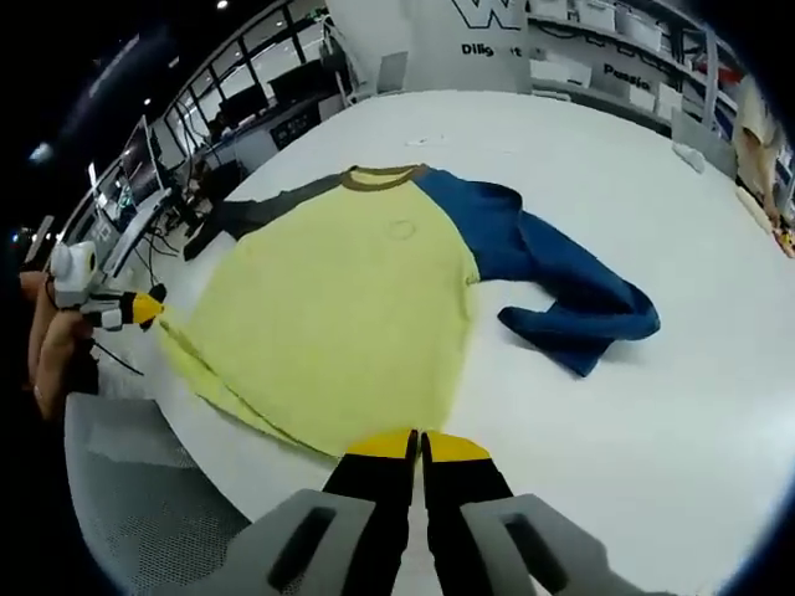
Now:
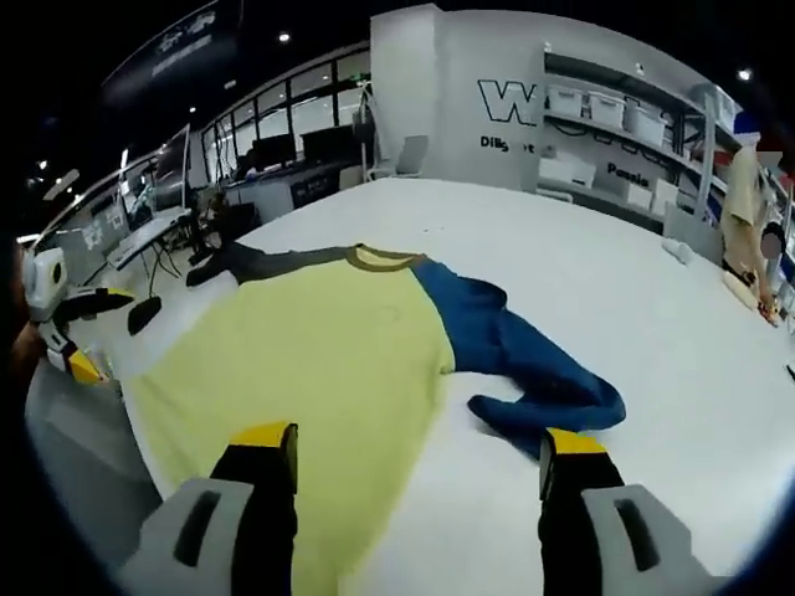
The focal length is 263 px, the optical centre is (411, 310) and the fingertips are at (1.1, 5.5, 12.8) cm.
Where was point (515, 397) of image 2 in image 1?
[546, 306]
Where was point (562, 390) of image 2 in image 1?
[594, 297]
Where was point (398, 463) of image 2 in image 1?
[437, 388]
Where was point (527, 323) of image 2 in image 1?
[548, 225]
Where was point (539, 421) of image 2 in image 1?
[575, 332]
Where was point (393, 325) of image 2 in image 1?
[407, 241]
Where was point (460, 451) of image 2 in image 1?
[498, 368]
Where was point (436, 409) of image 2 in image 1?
[469, 323]
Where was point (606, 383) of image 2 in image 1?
[638, 289]
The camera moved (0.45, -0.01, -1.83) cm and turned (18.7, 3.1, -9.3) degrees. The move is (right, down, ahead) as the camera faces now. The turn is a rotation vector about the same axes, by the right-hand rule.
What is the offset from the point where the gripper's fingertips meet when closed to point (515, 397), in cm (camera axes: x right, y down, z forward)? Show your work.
Same point in image 1: (546, 306)
Lens distortion: too large to triangulate
Depth by eye ≈ 21.0 cm
Right of the camera ≈ 9.2 cm
Down from the camera ≈ 7.7 cm
From the fingertips = (right, down, depth) - fingertips = (9.2, 7.7, 21.0) - (1.1, 5.5, 12.8) = (8.1, 2.2, 8.2) cm
Would closing now pinch that exact spot? no
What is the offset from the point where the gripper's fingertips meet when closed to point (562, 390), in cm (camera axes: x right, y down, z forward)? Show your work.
Same point in image 1: (594, 297)
Lens distortion: too large to triangulate
Depth by eye ≈ 19.1 cm
Right of the camera ≈ 12.9 cm
Down from the camera ≈ 6.9 cm
From the fingertips = (right, down, depth) - fingertips = (12.9, 6.9, 19.1) - (1.1, 5.5, 12.8) = (11.8, 1.4, 6.3) cm
Would closing now pinch that exact spot? no
